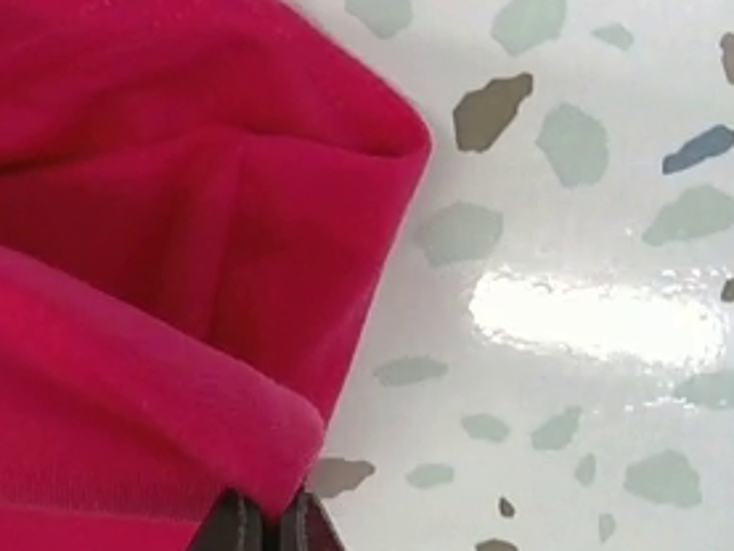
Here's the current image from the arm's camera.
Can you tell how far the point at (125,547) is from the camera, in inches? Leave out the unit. 9.4
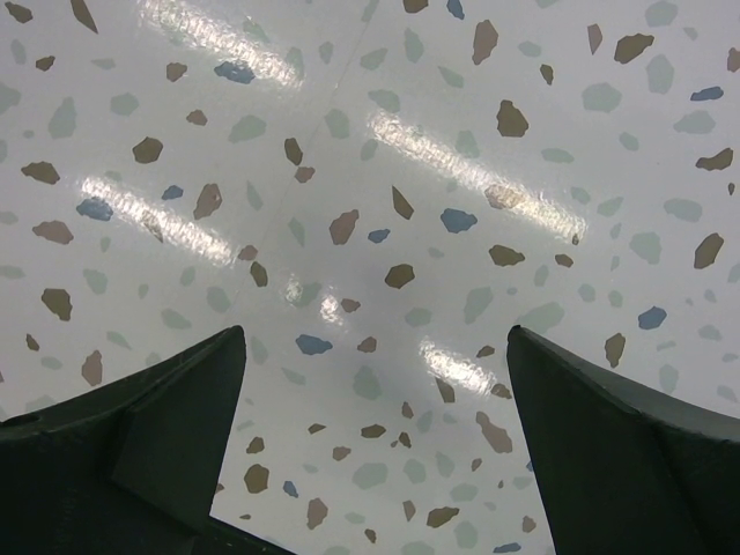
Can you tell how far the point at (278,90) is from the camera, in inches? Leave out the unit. 8.9
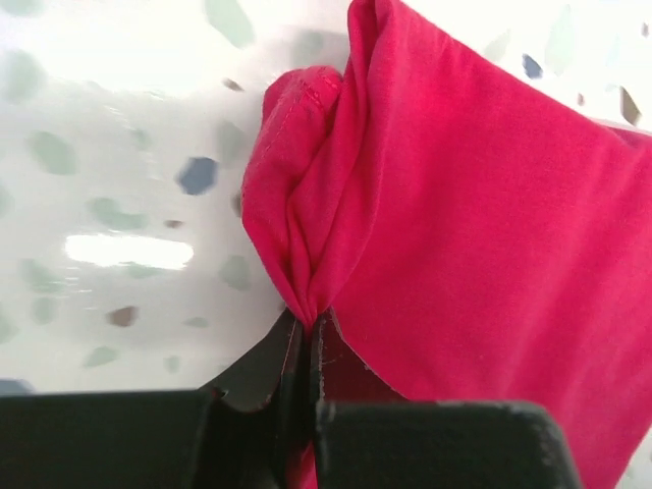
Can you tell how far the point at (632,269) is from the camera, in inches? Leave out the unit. 7.4
